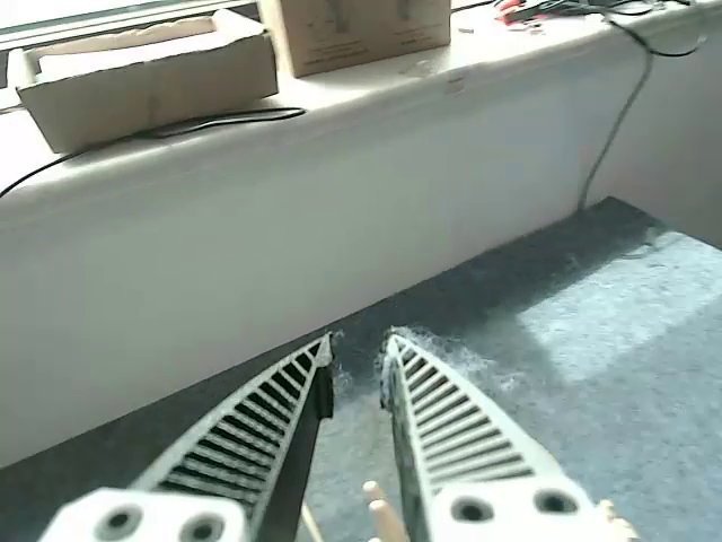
**Question:** Depth estimate for the spot at pixel [40, 464], please.
**Answer:** approximately 477 mm

**Question:** am i right that the spot at pixel [121, 329] is further from camera than the spot at pixel [461, 460]
Write 1 for yes and 0 for no.
**Answer:** 1

**Question:** I'm trying to figure out how much farther back the spot at pixel [475, 183] is than the spot at pixel [289, 174]. Any idea?
**Answer:** approximately 136 mm

**Question:** Looking at this photo, what's the depth of the spot at pixel [155, 364]?
**Answer:** approximately 501 mm

